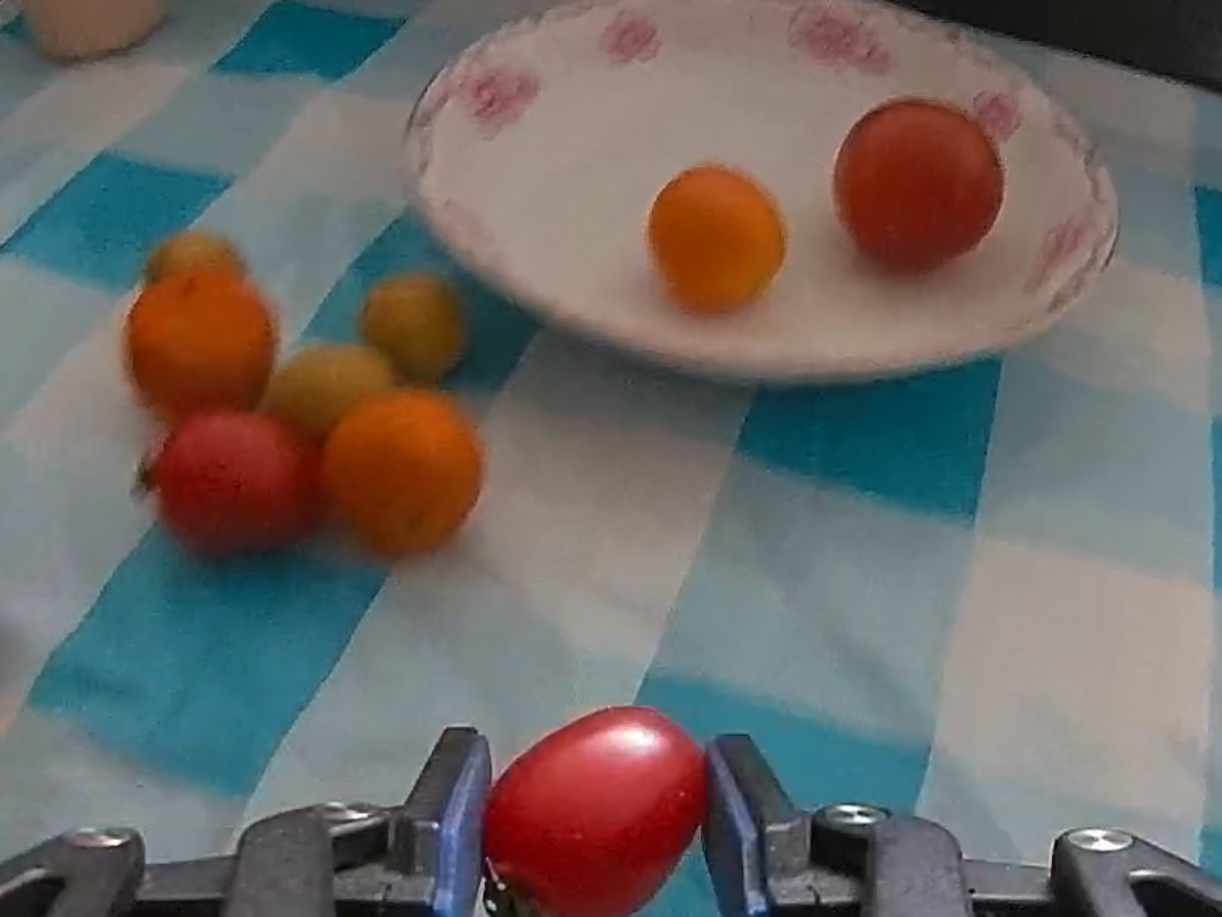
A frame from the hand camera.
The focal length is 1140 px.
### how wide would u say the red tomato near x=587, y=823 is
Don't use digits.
one inch

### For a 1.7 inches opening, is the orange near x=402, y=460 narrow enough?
yes

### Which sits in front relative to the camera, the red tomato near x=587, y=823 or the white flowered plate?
the red tomato

